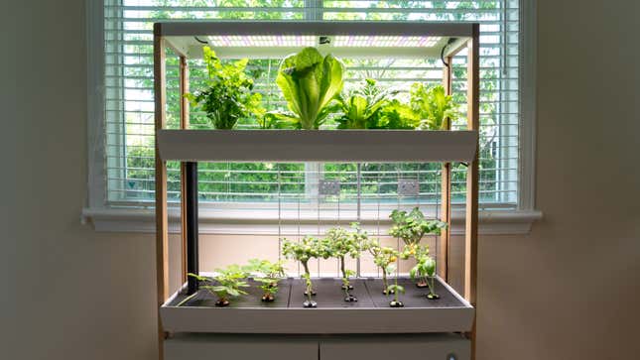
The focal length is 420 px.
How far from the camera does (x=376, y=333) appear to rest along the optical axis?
4.33 ft

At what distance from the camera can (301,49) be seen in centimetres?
156

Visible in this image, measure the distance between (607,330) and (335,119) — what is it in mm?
1450

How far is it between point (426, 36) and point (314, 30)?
1.14 ft

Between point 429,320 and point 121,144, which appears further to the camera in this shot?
point 121,144

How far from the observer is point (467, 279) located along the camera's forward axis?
133 centimetres

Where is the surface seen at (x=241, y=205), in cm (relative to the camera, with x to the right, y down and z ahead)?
(-33, 11, 178)

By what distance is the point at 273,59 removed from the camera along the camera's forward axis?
1.69 metres

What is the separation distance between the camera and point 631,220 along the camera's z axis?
1741 mm

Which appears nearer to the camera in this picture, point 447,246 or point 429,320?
point 429,320

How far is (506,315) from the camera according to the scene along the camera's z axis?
176cm

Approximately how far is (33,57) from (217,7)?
764mm

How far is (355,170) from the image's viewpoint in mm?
1760

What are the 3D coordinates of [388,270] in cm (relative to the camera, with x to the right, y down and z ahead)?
(22, 29, 137)

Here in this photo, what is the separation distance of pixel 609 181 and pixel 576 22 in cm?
66

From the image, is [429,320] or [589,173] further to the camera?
[589,173]

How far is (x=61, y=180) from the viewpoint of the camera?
172 centimetres

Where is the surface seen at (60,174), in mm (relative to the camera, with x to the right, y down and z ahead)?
(-1056, -24, 1723)

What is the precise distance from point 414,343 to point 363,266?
1.51 ft

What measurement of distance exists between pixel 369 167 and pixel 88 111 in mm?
1160

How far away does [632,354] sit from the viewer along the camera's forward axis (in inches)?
69.8
